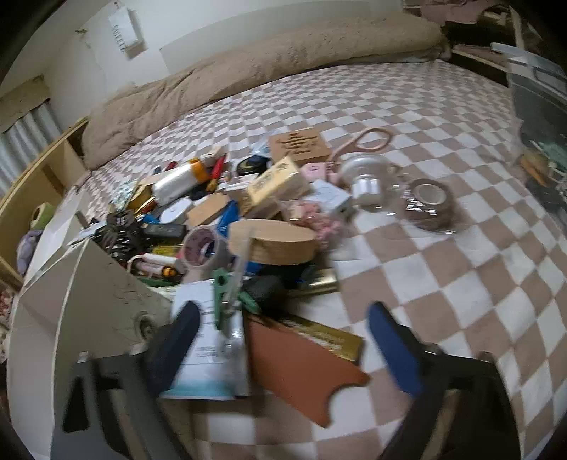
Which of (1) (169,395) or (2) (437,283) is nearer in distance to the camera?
(1) (169,395)

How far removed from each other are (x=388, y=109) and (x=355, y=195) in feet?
0.893

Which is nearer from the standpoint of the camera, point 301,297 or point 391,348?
point 391,348

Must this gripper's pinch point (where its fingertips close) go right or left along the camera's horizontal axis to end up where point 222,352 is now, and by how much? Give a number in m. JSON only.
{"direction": "left", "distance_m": 0.039}

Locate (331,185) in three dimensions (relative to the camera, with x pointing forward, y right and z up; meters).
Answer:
(0.199, 0.044, 0.055)

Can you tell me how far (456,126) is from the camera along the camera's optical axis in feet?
0.788

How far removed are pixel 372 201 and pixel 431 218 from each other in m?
0.056

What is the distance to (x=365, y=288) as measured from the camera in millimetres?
149

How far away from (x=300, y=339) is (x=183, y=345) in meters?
0.073

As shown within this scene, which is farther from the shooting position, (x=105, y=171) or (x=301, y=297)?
(x=105, y=171)

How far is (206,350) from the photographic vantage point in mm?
116

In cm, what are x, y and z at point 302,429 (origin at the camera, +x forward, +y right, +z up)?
(9.6, 1.1, -11.2)

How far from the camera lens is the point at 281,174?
195 mm

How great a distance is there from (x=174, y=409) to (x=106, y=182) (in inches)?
29.82

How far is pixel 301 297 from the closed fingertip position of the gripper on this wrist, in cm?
3.3

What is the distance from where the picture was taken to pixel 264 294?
133 millimetres

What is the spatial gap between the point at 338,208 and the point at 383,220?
43mm

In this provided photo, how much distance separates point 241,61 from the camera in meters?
0.622

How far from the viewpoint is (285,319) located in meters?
0.143

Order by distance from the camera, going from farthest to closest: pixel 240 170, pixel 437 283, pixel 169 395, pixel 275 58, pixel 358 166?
1. pixel 275 58
2. pixel 240 170
3. pixel 358 166
4. pixel 437 283
5. pixel 169 395

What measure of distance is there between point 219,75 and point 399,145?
779 millimetres

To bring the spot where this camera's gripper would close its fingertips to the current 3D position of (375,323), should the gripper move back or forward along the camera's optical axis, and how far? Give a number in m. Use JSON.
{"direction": "back", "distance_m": 0.036}

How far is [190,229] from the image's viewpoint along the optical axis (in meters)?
0.250

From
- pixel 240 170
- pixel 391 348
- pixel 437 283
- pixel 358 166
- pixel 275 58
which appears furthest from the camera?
pixel 275 58

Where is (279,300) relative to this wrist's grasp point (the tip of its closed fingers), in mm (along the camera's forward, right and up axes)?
(18, -5, -3)

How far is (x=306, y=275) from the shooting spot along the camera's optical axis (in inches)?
6.00

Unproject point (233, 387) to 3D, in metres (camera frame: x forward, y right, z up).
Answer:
(0.100, -0.029, -0.081)
